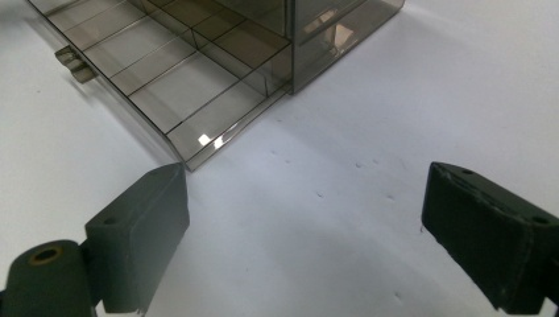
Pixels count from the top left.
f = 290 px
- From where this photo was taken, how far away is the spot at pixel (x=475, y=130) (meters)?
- 0.163 meters
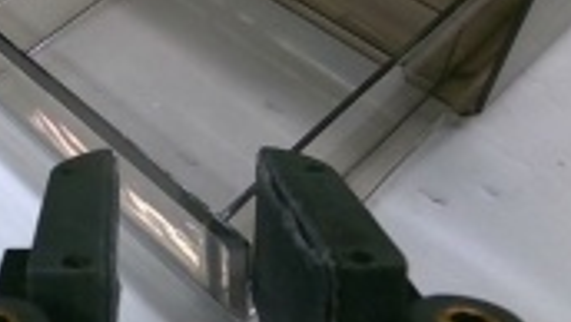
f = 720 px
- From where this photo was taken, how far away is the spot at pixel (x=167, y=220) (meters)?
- 0.118 meters
